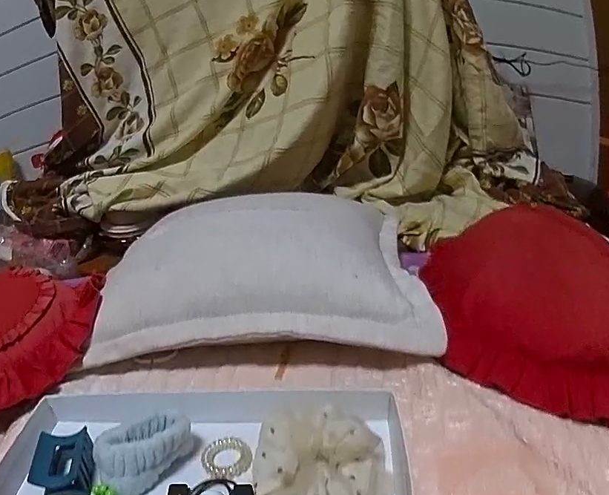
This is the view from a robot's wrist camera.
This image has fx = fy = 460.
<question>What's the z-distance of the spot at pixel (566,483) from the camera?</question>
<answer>Its depth is about 28.9 centimetres.</answer>
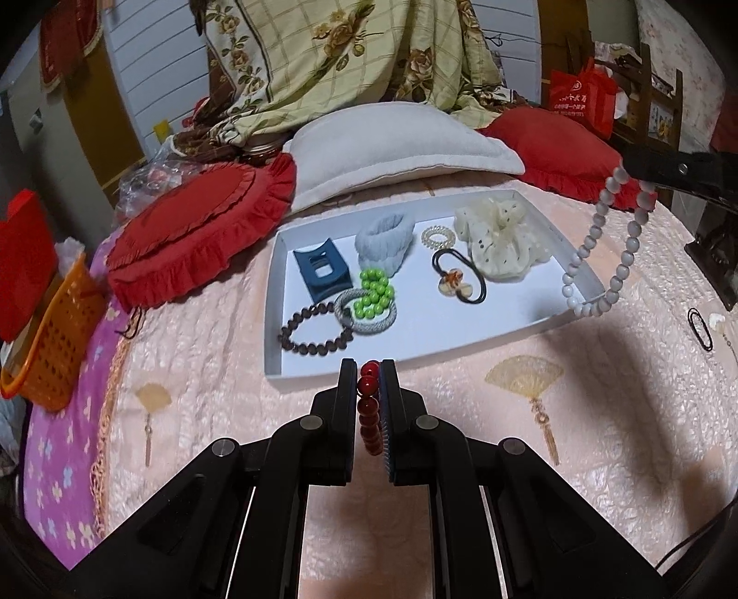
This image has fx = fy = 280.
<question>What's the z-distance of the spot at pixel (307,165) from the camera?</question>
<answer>Its depth is about 38.8 centimetres.</answer>
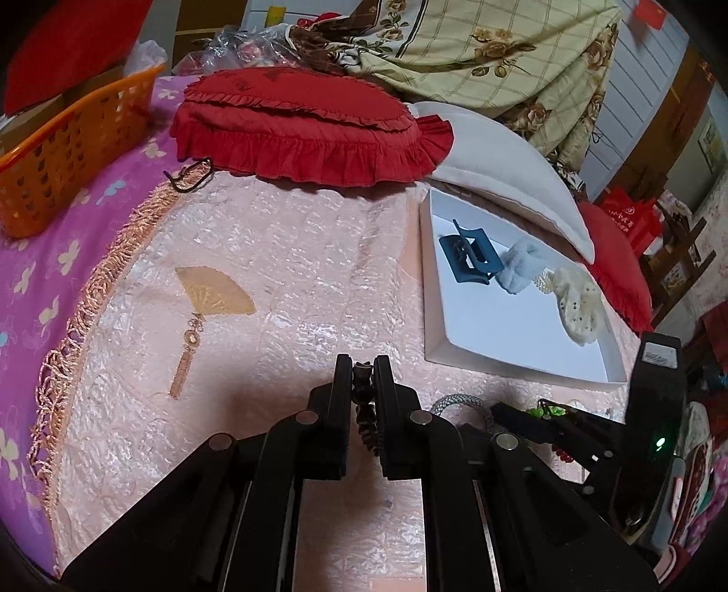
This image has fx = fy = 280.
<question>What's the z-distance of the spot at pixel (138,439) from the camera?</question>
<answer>Its depth is about 11.1 centimetres.</answer>
